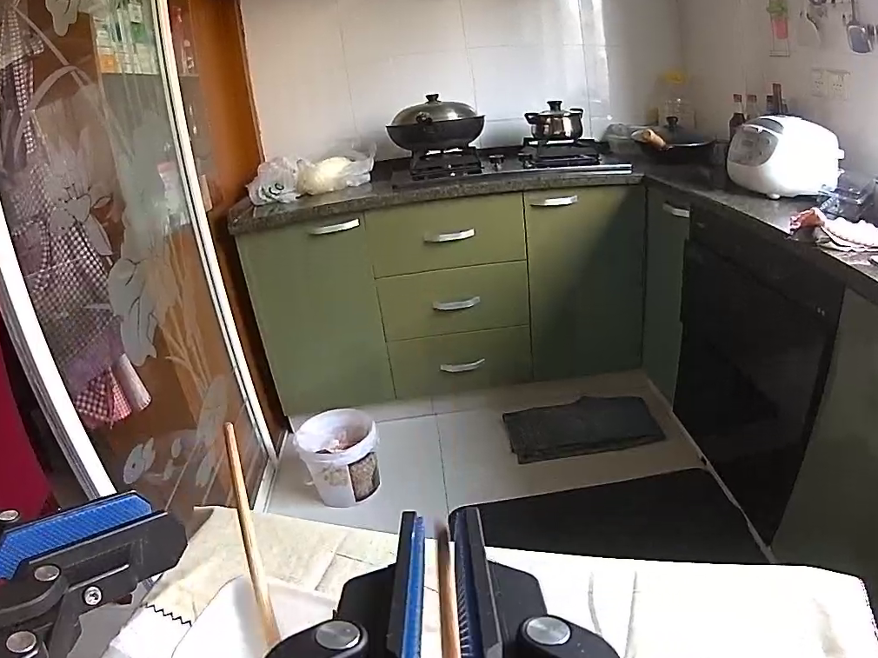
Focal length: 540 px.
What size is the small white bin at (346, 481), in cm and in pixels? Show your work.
Actual span ≈ 29.5 cm
Opposite edges: (324, 412), (366, 498)
Apparent span = √((366 − 324)² + (498 − 412)²) = 96 px
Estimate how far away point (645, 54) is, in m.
1.698
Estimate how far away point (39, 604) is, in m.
0.094
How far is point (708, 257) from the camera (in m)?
1.181
